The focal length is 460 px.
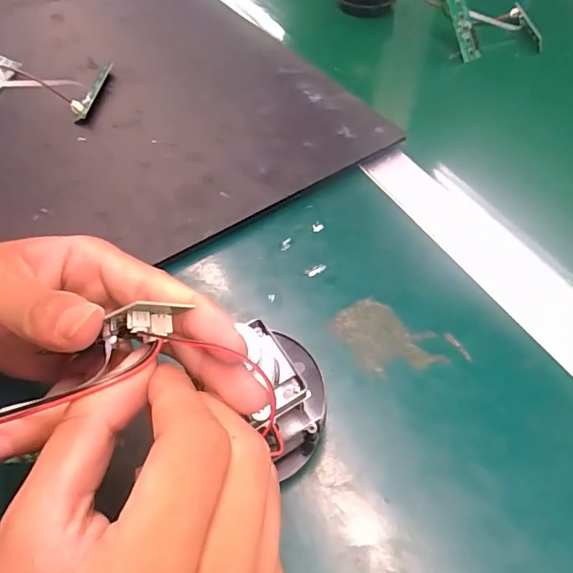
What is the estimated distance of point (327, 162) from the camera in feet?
1.161

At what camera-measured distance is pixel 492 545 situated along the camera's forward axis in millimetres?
216

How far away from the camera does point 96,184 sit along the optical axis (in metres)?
0.357

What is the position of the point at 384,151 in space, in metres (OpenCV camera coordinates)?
(0.080, -0.111, 0.367)

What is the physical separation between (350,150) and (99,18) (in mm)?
337

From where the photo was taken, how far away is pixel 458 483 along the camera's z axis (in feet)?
0.765

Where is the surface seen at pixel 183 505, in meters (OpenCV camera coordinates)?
(-0.024, 0.051, 0.110)

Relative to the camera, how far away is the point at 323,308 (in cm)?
29.2

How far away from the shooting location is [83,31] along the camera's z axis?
48.1 cm

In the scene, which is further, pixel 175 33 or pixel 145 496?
pixel 175 33

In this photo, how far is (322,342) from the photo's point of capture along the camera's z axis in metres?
0.277

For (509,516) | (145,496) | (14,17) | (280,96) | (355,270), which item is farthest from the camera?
(14,17)

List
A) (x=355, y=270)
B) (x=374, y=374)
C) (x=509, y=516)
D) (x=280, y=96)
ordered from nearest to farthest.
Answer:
(x=509, y=516) → (x=374, y=374) → (x=355, y=270) → (x=280, y=96)

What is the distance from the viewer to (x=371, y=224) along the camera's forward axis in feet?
1.090

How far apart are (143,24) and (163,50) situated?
0.197ft

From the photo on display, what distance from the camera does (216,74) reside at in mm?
422

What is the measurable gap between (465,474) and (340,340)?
97mm

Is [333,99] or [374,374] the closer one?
[374,374]

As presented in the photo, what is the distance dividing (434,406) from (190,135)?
0.278 m

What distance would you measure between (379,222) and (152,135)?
0.203 m

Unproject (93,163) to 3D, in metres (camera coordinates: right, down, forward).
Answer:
(-0.154, -0.099, 0.367)

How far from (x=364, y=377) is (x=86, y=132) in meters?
0.307
